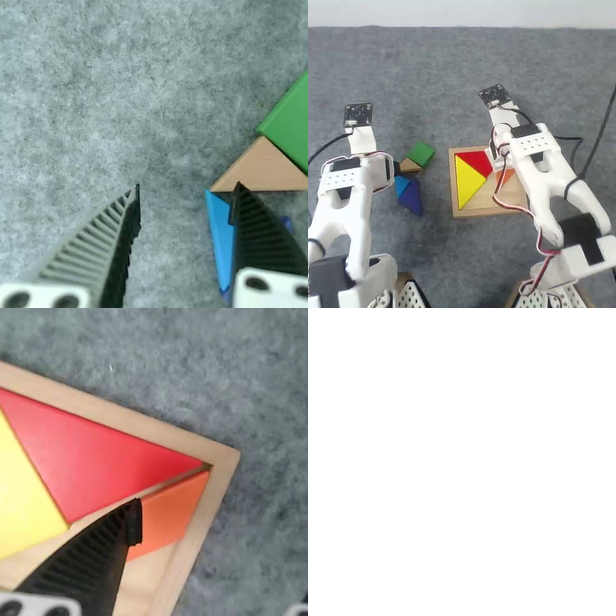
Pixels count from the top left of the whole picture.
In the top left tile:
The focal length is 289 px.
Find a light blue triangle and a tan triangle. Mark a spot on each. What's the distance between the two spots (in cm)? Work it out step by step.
Light blue triangle: at (219, 238), depth ≈ 13.2 cm
Tan triangle: at (262, 169), depth ≈ 12.7 cm
Gap across the image ≈ 3.6 cm
Depth gap = 13.2 - 12.7 = 0.5 cm
Straight-line distance = √(gap across the image² + depth gap²) = √(3.6² + 0.5²) = 3.6 cm
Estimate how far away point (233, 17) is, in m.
0.132
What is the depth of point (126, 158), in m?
0.137
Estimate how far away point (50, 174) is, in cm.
13.9
